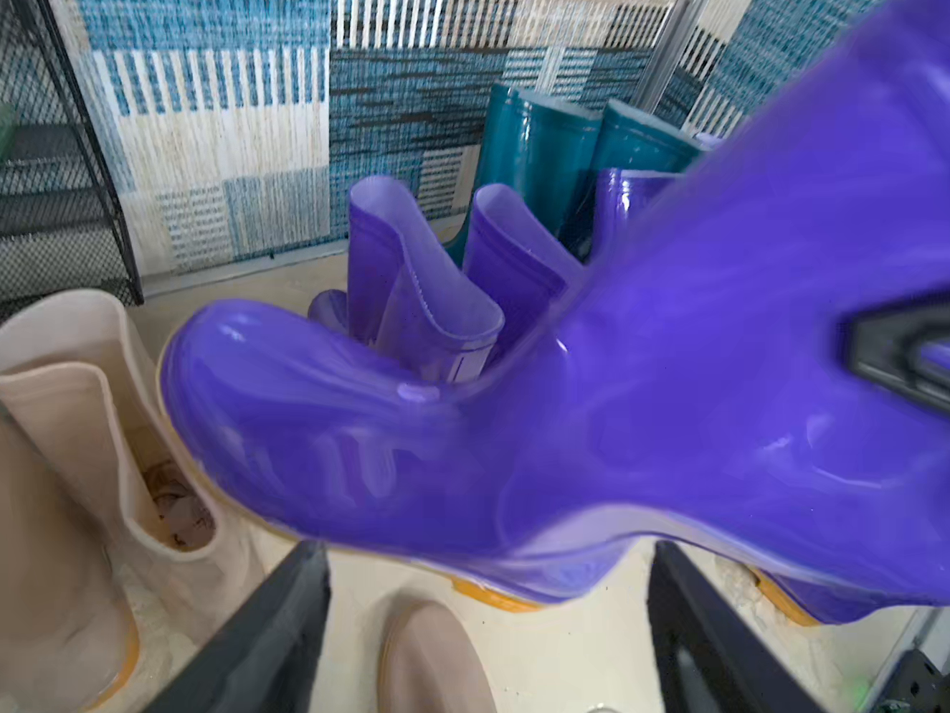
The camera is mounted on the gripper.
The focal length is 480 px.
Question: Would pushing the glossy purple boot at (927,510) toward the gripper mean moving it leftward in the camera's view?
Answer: yes

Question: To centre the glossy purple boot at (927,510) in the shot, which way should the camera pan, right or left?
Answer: right

